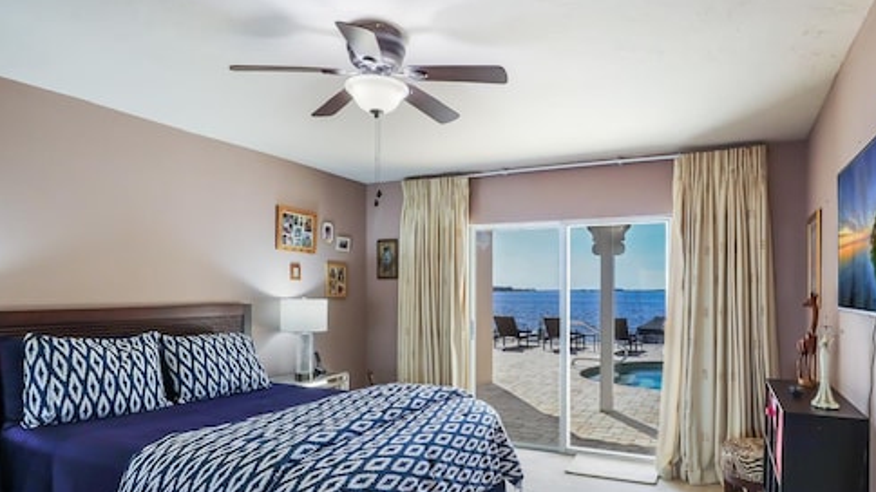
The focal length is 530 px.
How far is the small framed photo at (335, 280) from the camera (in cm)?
524.2
